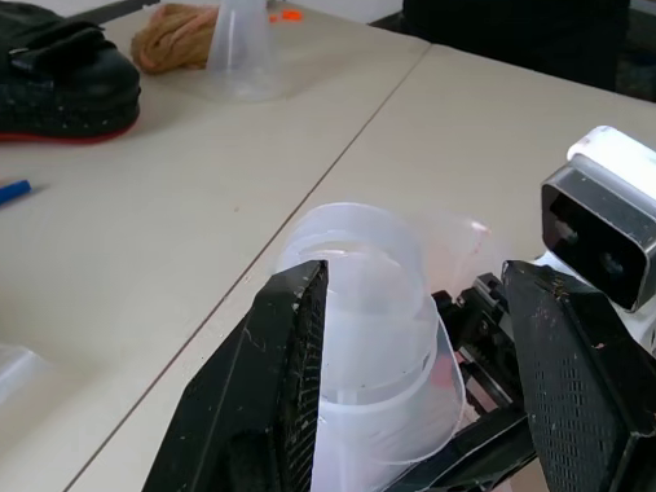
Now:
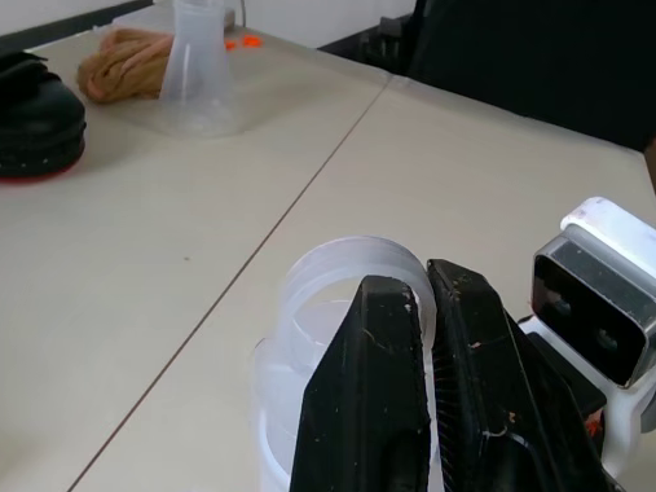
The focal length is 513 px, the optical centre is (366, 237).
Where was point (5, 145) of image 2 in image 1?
[70, 107]
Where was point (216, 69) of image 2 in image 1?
[260, 35]
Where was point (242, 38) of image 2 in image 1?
[283, 12]
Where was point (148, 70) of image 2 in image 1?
[195, 40]
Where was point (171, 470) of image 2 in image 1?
hidden
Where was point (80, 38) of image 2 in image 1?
[132, 16]
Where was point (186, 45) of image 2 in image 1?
[232, 12]
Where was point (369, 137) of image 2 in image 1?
[408, 101]
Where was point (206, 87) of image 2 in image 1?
[250, 53]
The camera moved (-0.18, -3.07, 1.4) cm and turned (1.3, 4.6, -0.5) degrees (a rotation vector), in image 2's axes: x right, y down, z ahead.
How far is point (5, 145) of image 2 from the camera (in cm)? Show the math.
In image 1: (70, 107)
Lens distortion: small
With the camera's turn undone = (70, 107) rotated by (-1.3, -4.6, 0.5) degrees = (15, 110)
Parallax in y = 110 - 145 = -35 px
Pixels from centre = 110 - 237 = -127 px
Depth = (focal length * move down - pixels from centre * move ahead) / parallax = (513 * (-3.07) - (-127) * 1.4) / (-35) = (-1574.91 - (-177.8)) / (-35) = -1397.11 / (-35) = 39.9 cm
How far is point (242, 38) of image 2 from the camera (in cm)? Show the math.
In image 1: (283, 12)
Lens distortion: small
With the camera's turn undone = (283, 12) rotated by (-1.3, -4.6, 0.5) degrees = (243, 21)
Parallax in y = 21 - 38 = -17 px
Pixels from centre = 21 - 237 = -216 px
Depth = (focal length * move down - pixels from centre * move ahead) / parallax = (513 * (-3.07) - (-216) * 1.4) / (-17) = (-1574.91 - (-302.4)) / (-17) = -1272.51 / (-17) = 74.9 cm
